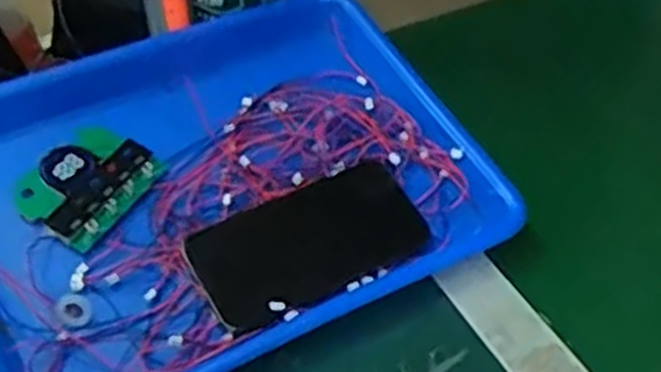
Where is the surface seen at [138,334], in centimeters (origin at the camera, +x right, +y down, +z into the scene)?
(-11.2, 8.6, 50.9)

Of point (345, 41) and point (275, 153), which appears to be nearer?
point (275, 153)

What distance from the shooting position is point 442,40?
0.844 meters

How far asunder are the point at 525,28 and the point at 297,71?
1.020ft

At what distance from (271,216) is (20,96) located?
0.182 m

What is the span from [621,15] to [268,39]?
413 mm

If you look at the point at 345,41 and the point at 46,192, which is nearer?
the point at 46,192

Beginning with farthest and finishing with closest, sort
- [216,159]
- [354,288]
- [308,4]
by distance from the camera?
1. [308,4]
2. [216,159]
3. [354,288]

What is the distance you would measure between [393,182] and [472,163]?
0.055 m

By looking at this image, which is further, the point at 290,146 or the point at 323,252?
the point at 290,146

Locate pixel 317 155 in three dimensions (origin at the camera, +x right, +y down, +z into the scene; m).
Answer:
(-0.009, -0.020, 0.591)

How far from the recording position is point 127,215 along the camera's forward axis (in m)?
0.551

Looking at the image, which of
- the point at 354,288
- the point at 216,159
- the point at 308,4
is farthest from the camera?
the point at 308,4

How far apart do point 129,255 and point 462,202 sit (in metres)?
0.216

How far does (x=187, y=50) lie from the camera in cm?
61.9

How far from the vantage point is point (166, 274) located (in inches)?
20.96

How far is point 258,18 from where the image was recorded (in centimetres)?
63.3

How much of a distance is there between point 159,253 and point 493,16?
455 mm

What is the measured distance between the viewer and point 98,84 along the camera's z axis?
1.961ft

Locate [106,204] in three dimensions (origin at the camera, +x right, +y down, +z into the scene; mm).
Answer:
(-140, 12, 550)

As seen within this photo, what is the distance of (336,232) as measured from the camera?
54.8cm

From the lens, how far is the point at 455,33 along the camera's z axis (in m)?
0.846

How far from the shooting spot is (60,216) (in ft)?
1.776
